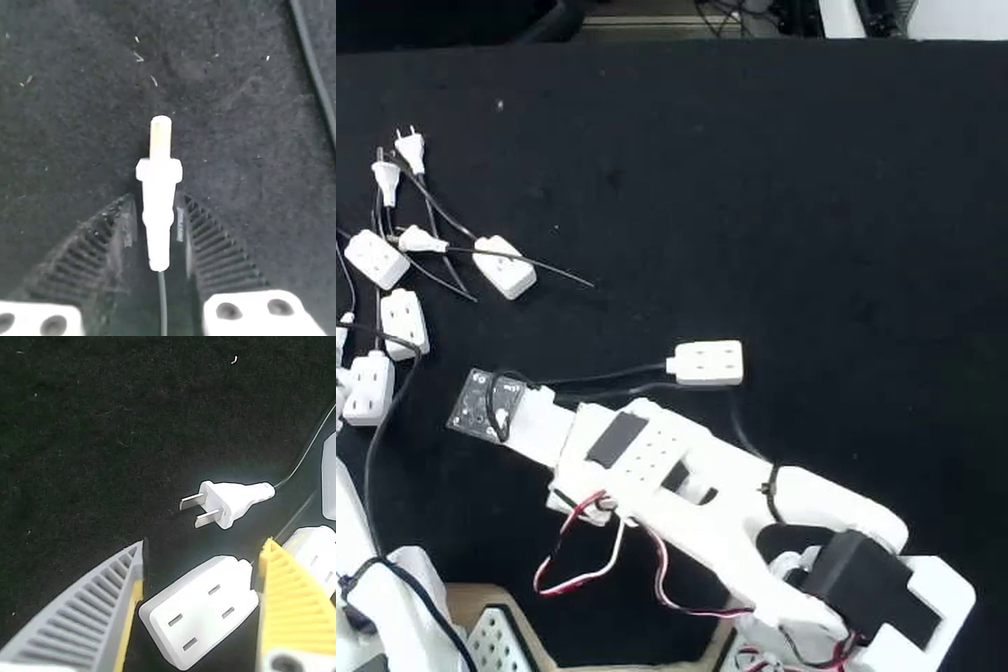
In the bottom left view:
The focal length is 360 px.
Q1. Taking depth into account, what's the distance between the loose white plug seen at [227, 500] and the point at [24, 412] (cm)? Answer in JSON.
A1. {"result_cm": 9.3}

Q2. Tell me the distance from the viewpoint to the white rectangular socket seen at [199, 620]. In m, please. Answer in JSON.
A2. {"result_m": 0.146}

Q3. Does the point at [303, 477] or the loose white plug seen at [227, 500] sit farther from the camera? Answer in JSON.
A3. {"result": "point at [303, 477]"}

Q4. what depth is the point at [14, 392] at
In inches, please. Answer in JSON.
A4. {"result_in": 5.9}

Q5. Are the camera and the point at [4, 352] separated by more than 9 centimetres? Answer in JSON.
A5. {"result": true}

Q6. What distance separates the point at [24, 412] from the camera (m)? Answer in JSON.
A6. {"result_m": 0.151}

